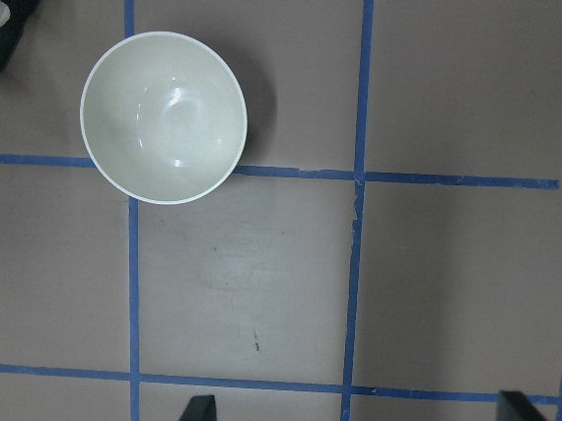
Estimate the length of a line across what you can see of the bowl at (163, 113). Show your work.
True span ~ 15.1 cm
Edge pixels: (163, 32), (163, 203)
Span in the image = 203 - 32 = 171 px
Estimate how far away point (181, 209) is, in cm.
49.0
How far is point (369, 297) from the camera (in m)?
0.497
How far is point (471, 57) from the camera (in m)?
0.454
